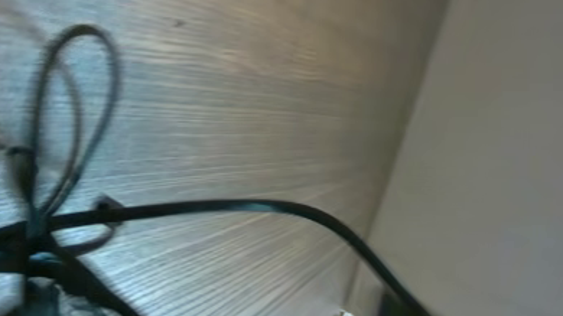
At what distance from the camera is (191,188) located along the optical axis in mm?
294

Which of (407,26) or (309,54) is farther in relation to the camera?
(407,26)

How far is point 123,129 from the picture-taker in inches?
8.74

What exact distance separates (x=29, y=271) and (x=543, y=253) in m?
0.73

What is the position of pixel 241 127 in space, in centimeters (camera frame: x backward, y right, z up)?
(-32.3, -2.8, 2.1)

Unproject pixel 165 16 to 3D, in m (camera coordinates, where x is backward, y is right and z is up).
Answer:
(-0.221, -0.057, 0.069)

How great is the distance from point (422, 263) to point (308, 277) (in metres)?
0.30

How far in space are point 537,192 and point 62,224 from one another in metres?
0.71

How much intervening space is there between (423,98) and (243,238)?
0.50m

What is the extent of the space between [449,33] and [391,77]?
0.21 m

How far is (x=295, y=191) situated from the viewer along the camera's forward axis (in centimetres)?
45.4

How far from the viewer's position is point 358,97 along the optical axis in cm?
52.3

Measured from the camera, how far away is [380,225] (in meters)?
0.84

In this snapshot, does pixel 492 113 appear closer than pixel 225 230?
No

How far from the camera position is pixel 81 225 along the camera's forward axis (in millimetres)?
220

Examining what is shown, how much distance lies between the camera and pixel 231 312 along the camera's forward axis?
42.2cm

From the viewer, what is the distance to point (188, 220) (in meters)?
0.30

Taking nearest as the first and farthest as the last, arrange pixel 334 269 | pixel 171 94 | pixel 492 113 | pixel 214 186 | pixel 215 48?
pixel 171 94
pixel 215 48
pixel 214 186
pixel 334 269
pixel 492 113

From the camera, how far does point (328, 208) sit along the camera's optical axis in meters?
0.56

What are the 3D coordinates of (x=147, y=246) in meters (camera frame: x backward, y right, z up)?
(-0.274, -0.080, -0.053)

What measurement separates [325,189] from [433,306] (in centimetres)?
40.6

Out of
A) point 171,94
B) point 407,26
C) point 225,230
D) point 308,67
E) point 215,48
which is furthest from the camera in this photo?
point 407,26

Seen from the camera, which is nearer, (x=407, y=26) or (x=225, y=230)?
(x=225, y=230)
